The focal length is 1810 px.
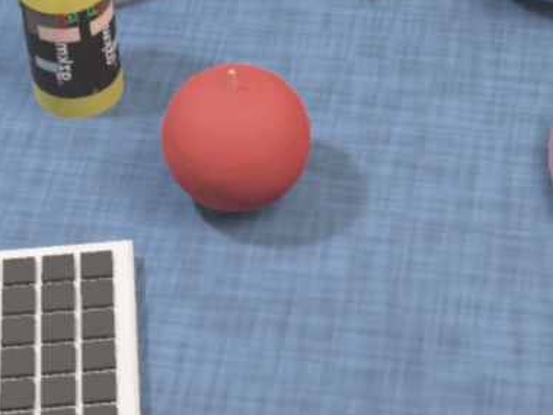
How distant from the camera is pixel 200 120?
889 mm

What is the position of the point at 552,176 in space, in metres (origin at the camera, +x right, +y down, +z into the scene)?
(0.141, -0.016, 0.924)

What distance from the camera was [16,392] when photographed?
83.7 centimetres

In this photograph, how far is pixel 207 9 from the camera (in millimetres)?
1043

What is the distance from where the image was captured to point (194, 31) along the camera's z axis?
1030 mm

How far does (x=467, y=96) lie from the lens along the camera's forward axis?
0.987m

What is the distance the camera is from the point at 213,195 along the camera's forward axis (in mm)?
900

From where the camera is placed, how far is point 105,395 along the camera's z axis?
834mm

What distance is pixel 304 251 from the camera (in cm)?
91.3

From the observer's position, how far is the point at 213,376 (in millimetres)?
861
